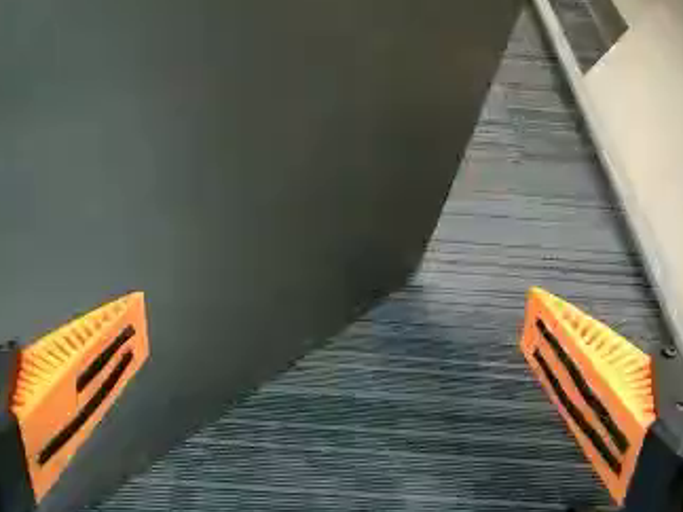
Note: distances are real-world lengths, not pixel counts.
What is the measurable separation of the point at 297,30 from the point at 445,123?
1.210 feet

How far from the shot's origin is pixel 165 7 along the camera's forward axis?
31.1 cm

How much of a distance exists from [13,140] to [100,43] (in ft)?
0.28

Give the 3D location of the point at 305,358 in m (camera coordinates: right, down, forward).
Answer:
(-0.078, 0.203, 1.061)

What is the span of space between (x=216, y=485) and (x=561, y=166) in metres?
1.18

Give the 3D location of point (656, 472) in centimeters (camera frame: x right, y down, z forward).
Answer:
(6.9, 4.7, 11.9)

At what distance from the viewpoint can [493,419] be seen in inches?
40.96

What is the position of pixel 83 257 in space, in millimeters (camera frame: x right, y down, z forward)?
(-228, -1, 437)

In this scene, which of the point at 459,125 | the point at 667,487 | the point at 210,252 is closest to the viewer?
the point at 667,487

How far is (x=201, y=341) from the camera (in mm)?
709

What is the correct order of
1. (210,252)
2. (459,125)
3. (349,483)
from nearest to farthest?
(210,252)
(459,125)
(349,483)

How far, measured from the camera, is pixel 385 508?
940 mm

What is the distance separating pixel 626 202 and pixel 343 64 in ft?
3.48

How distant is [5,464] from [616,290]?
132.3 centimetres

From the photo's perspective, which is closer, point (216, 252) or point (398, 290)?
point (216, 252)

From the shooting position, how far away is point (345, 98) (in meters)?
0.51

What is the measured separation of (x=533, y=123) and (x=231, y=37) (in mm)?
1353

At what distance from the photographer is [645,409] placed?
0.410 ft

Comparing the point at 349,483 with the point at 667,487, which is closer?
the point at 667,487

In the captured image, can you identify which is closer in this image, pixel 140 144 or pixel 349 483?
pixel 140 144

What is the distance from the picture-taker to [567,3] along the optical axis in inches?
75.30

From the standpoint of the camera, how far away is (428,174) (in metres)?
0.81

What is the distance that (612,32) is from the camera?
5.703ft
